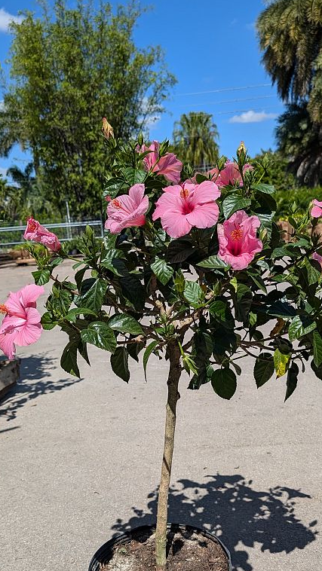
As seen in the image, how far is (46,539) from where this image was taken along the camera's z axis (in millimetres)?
3177

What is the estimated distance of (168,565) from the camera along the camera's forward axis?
2.26 meters

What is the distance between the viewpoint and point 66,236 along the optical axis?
23.0 m

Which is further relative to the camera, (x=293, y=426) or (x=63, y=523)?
(x=293, y=426)

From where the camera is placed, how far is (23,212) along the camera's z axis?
25.5m

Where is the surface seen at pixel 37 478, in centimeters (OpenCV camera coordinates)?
(-83, 130, 395)

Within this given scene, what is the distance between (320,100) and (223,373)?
28252 millimetres

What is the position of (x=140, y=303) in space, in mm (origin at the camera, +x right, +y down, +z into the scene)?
(-62, 55, 1814)

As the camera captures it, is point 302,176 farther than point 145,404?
Yes

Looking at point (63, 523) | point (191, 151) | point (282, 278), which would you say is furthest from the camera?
point (191, 151)

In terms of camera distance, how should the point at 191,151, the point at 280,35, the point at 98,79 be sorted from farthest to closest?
1. the point at 191,151
2. the point at 280,35
3. the point at 98,79

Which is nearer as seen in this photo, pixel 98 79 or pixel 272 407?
pixel 272 407

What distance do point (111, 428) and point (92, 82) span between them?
21164 millimetres

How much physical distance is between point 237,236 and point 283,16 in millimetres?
31356

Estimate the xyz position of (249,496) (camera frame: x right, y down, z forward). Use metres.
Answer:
(0.53, 1.27, 3.50)

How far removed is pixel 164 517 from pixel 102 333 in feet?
3.23

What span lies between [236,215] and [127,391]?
15.0 ft

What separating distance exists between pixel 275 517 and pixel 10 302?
2.29 metres

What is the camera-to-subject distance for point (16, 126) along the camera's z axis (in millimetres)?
27267

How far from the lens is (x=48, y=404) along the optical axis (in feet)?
18.5

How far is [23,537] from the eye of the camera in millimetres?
3225

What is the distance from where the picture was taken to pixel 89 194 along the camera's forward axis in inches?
976
